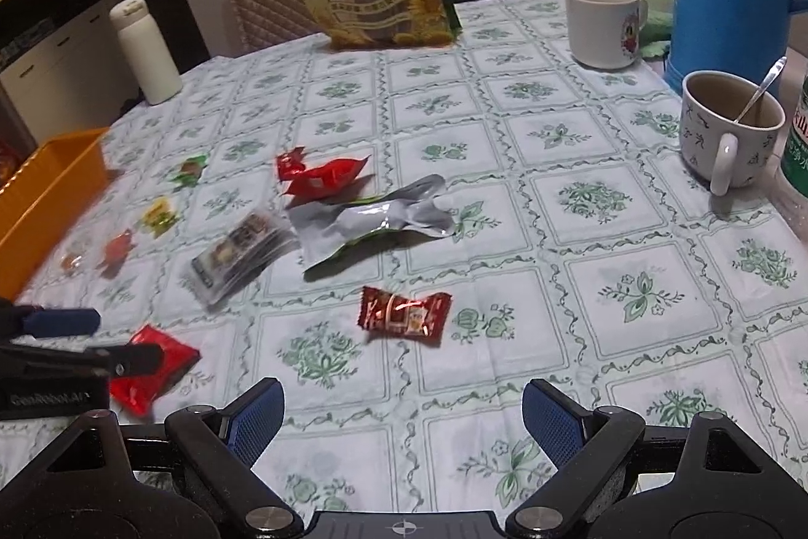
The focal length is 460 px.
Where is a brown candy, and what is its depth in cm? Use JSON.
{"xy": [403, 315], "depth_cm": 26.4}
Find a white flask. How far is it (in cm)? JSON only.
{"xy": [145, 50], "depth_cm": 57.1}
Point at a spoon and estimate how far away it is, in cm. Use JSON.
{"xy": [761, 88], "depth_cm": 25.4}
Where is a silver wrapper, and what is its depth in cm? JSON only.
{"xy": [374, 219], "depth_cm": 30.7}
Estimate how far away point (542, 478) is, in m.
0.198
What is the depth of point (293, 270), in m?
0.322
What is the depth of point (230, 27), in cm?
133.1
